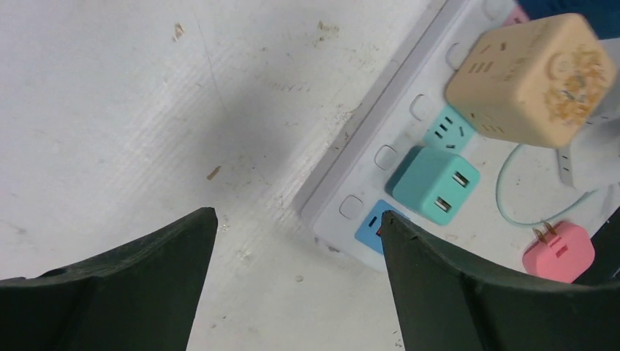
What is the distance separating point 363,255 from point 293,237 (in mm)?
56

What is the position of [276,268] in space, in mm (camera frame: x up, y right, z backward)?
(-70, -26, -251)

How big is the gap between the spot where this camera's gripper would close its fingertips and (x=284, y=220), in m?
0.10

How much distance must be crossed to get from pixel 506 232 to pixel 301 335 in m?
0.22

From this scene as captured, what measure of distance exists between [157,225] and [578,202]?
39.3cm

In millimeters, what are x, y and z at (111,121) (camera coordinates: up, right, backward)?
(36, -124, -198)

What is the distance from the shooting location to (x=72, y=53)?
184 millimetres

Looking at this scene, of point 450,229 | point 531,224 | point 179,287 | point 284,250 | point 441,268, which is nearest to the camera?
point 441,268

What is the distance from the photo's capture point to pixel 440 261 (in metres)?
0.08

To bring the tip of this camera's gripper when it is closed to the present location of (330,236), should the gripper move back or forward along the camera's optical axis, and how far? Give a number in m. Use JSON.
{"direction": "forward", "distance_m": 0.072}

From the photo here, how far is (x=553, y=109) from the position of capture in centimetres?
17.1

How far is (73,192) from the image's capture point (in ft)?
0.66

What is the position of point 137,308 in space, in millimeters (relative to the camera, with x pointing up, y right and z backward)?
(-34, -45, -82)

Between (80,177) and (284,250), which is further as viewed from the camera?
(284,250)

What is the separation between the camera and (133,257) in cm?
8.6

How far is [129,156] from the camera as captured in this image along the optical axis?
20.6 centimetres

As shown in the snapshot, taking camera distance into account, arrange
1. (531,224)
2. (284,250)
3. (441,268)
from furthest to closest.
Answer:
(531,224)
(284,250)
(441,268)

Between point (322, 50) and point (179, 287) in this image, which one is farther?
point (322, 50)

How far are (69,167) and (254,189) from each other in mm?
117

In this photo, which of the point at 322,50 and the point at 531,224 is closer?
the point at 322,50

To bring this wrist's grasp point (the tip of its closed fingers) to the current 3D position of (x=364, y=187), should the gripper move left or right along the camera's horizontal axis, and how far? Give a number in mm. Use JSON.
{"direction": "right", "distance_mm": 44}

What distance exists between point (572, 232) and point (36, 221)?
447mm

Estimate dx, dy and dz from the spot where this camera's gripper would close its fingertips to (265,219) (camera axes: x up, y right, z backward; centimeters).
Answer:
(-1.3, -2.7, -9.0)

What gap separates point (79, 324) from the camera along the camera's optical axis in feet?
0.20

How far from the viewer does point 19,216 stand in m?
0.20

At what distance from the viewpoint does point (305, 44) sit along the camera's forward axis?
8.51 inches

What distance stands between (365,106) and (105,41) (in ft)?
0.57
